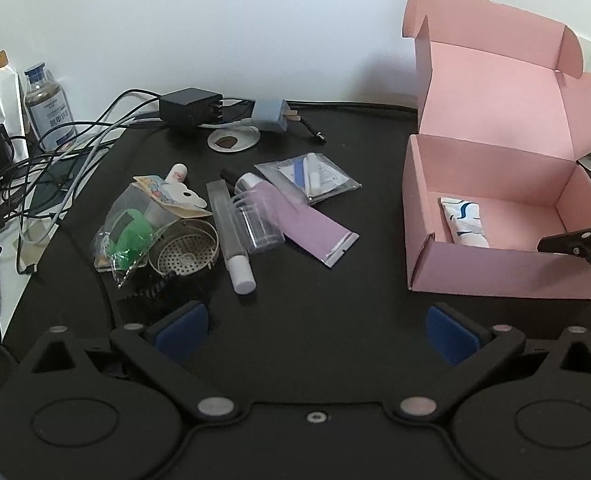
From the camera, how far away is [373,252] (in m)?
0.255

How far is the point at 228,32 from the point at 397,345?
396mm

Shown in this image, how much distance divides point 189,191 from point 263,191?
69 millimetres

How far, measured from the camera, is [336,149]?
34.8 centimetres

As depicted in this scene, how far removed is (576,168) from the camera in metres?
0.241

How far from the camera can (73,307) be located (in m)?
0.223

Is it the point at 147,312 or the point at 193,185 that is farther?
the point at 193,185

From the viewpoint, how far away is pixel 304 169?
307 millimetres

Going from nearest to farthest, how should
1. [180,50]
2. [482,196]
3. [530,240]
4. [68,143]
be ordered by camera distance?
[530,240], [482,196], [180,50], [68,143]

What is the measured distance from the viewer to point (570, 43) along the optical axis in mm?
210

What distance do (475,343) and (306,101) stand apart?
0.380 metres

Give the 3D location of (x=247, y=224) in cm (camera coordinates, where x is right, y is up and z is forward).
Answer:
(-3.6, 1.1, 25.6)

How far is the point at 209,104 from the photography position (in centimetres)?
37.4

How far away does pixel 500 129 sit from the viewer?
0.821 feet

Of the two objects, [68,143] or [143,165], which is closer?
[143,165]

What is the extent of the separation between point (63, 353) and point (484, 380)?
0.352 feet

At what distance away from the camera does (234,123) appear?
0.370 metres

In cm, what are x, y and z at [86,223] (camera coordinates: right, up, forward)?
(-19.7, 1.3, 28.3)

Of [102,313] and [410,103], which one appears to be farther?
[410,103]

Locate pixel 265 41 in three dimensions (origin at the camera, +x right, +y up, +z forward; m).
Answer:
(-0.041, 0.245, 0.380)

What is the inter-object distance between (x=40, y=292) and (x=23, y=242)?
12.4cm

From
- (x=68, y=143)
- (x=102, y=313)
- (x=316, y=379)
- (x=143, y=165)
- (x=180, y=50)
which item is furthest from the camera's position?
(x=68, y=143)

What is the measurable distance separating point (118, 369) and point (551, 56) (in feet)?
1.318
